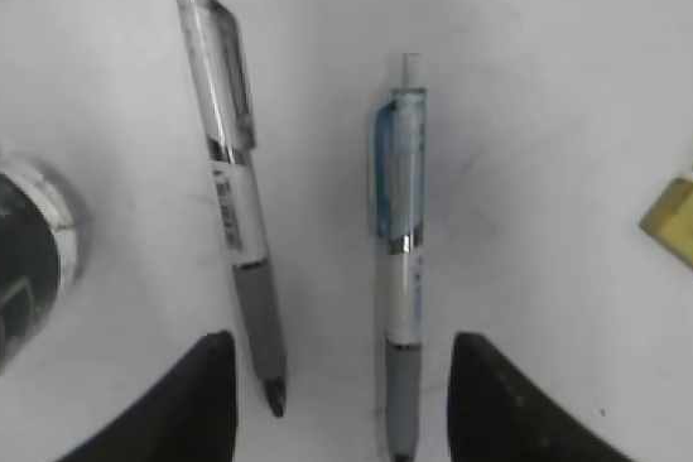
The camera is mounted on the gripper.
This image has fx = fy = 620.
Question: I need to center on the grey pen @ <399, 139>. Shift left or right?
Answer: right

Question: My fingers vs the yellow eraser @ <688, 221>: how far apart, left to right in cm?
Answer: right by 11.5cm

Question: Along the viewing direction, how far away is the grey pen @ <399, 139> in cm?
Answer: about 19.3cm

